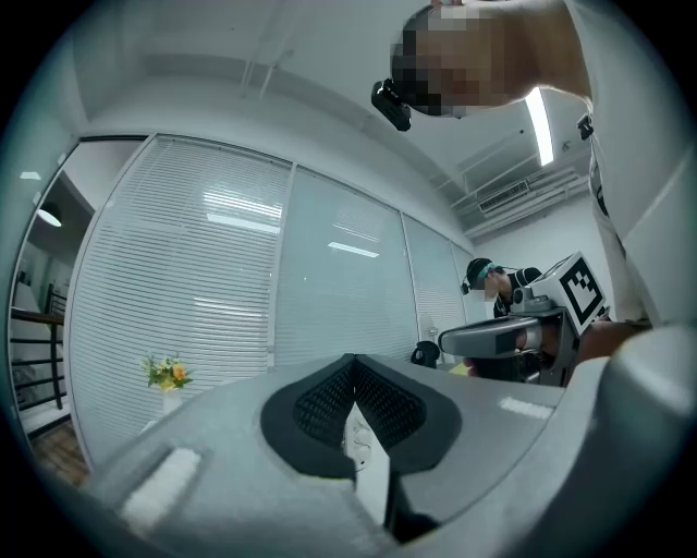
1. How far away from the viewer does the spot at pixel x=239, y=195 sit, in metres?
0.773 metres
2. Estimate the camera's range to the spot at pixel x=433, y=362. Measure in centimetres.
106.3 centimetres
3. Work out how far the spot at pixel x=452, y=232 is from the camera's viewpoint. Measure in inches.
88.1 inches
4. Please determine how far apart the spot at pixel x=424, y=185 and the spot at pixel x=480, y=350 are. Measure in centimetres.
267.1 centimetres
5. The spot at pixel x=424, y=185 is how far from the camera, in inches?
84.8 inches
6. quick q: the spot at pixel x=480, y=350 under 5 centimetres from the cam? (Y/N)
N
